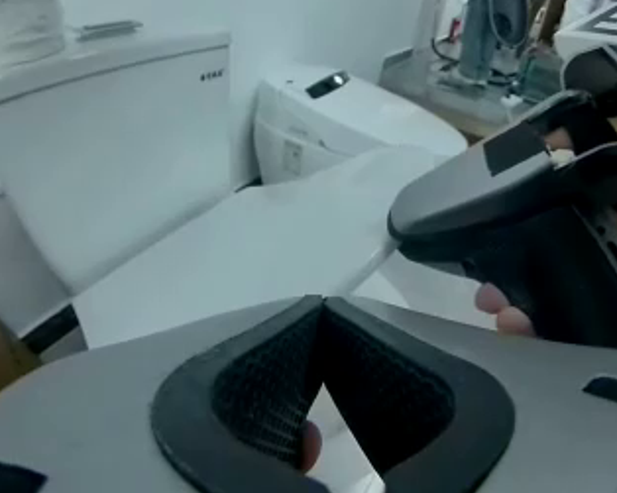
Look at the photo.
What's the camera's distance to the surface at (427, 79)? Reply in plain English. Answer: About 1821 millimetres from the camera.
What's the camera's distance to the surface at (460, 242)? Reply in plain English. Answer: About 140 millimetres from the camera.
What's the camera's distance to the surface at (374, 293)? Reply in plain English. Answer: About 458 millimetres from the camera.
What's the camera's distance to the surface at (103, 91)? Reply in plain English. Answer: About 267 millimetres from the camera.
